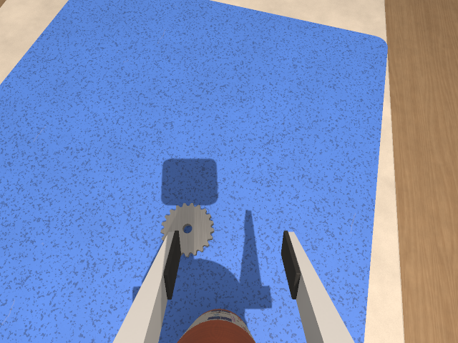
Estimate depth: the spot at column 221, row 169. Report lengths in mm. Leave out the unit. 279
How far do the arm's fingertips sit from the gear at column 191, row 219, in mm? Leave out the unit. 106
What vertical offset, in the gripper frame, lies between the spot at column 238, row 129 and the gripper's approach axis, in mm? up 9
Looking at the gripper, is the spot at column 238, row 129 off to its left or its right? right
wrist view, how much up or down to line the jaws with the spot at column 315, row 127, in mm? up 10
How far does the spot at column 315, row 127 lie from the point of view of this shot, in mm? Leave out the unit. 302
Find the depth of the spot at column 238, row 129. Report lengths in mm. Leave out the unit. 299
quick check: the spot at column 315, row 127 left or right of the tool tip right
